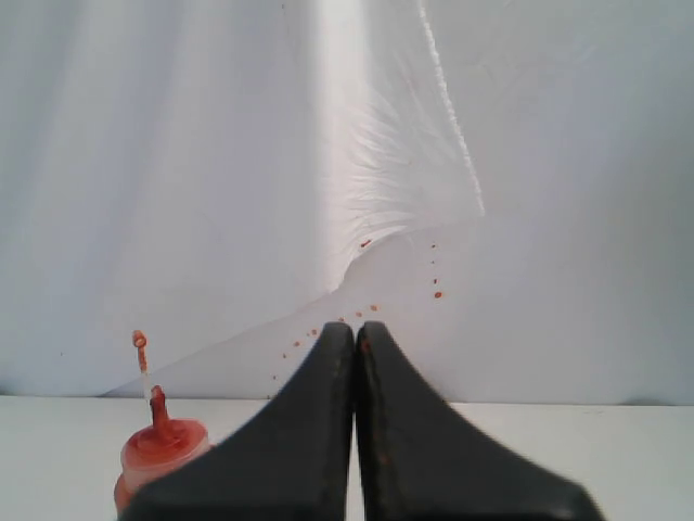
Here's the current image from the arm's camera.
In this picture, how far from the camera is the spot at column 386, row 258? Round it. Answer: About 0.64 m
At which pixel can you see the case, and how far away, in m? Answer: No case visible
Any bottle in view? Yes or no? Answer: Yes
